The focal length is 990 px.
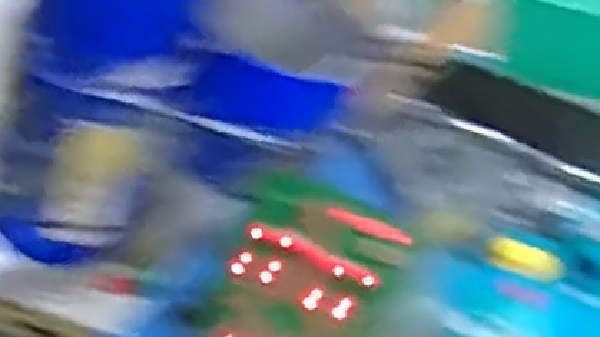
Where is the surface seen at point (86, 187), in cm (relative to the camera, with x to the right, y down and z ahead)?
(-11.3, 1.0, 51.8)

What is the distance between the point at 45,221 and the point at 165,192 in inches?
2.65

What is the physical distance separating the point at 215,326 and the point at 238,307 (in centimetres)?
1.6

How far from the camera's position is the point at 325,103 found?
1.706ft

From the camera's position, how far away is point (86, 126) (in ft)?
1.626

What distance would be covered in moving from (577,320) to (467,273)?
5.7cm

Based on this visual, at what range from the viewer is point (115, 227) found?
53.6 cm

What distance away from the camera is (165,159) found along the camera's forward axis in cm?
51.7

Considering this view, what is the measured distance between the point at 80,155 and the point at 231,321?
11.8cm

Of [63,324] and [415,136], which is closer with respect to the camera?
[63,324]

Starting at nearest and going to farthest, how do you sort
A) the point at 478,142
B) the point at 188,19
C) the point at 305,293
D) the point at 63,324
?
the point at 305,293, the point at 188,19, the point at 63,324, the point at 478,142

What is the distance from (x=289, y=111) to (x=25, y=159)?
0.140m

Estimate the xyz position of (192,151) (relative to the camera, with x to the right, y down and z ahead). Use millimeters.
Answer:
(-56, -9, 517)

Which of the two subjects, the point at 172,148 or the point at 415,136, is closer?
the point at 172,148

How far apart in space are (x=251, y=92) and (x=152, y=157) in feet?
0.202

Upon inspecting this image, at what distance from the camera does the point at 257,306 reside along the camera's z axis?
468 mm

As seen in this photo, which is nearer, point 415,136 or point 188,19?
point 188,19

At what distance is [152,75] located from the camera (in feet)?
1.591

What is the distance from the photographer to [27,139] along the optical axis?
1.637 feet

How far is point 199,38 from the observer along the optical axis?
509 mm

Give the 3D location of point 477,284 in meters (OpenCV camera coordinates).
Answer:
(0.089, 0.059, 0.507)

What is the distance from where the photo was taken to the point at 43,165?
50.7 centimetres

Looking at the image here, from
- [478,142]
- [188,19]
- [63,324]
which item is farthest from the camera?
[478,142]
